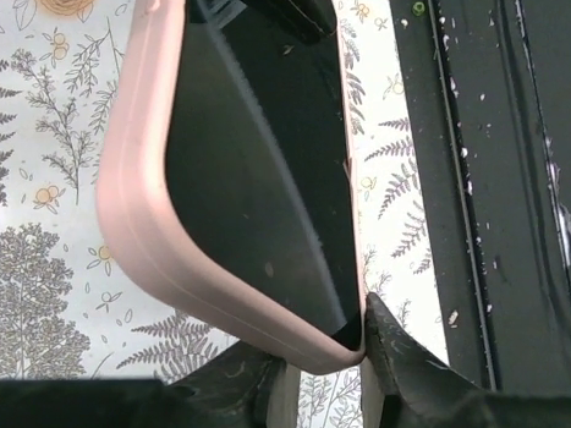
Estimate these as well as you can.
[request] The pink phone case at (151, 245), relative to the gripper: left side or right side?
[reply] Left
